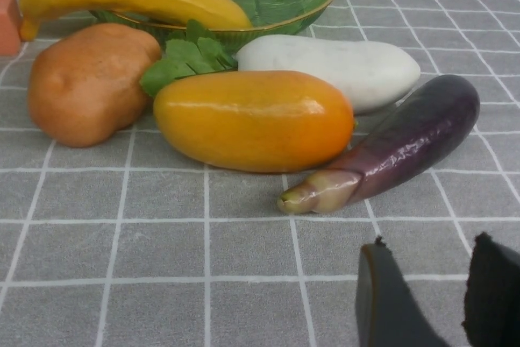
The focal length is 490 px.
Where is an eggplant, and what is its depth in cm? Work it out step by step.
Pixel: (425, 129)
Opposite edges: (367, 135), (403, 182)
Span in pixels = sqrt((403 - 367)^2 + (182 - 135)^2) = 59 px
True span ≈ 3.4 cm
Depth = focal length * true span / span in pixels = 490 * 3.4 / 59 = 28.2 cm
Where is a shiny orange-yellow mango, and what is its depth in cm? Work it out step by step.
Pixel: (253, 121)
Opposite edges: (157, 123), (354, 120)
Span in pixels = sqrt((354 - 157)^2 + (123 - 120)^2) = 197 px
True span ≈ 11.3 cm
Depth = focal length * true span / span in pixels = 490 * 11.3 / 197 = 28.1 cm
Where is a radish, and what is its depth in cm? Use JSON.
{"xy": [370, 69], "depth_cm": 31.9}
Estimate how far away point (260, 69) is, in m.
0.311
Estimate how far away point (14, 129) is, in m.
0.318
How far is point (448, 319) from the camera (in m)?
0.239
